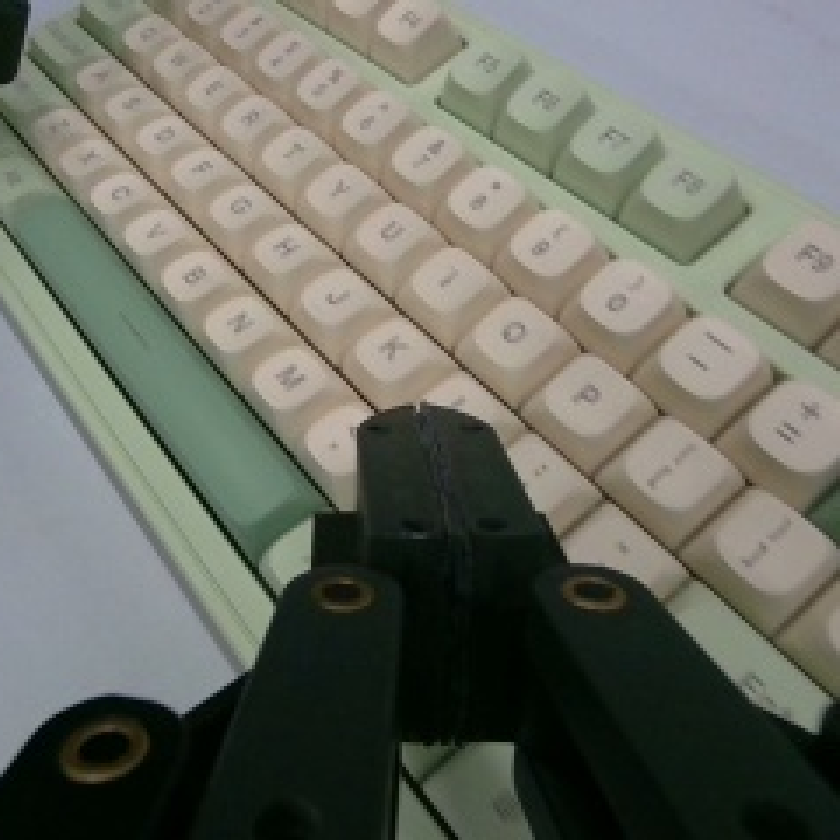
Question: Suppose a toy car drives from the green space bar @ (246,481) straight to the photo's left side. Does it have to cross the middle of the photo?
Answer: no

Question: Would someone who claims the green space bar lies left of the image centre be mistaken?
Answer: no

